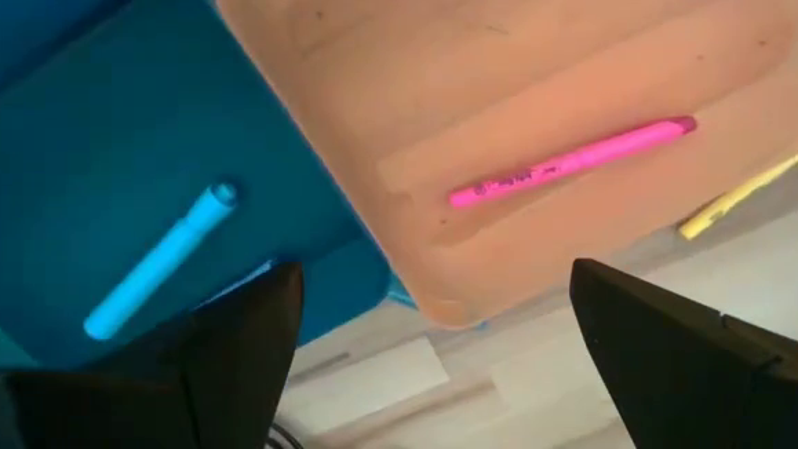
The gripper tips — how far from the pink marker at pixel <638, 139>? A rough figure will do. 186 mm.
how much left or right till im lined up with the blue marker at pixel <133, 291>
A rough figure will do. Estimate: 161 mm left.
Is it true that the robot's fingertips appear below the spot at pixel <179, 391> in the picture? No.
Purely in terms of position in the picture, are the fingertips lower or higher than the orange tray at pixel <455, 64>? The fingertips are lower in the picture.
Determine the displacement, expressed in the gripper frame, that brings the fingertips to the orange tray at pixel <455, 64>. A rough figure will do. 17 mm right, 45 mm up and 148 mm forward from the fingertips.
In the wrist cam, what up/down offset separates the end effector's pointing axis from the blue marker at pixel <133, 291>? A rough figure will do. Estimate: 74 mm down.
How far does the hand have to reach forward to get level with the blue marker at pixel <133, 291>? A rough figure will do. Still 119 mm.
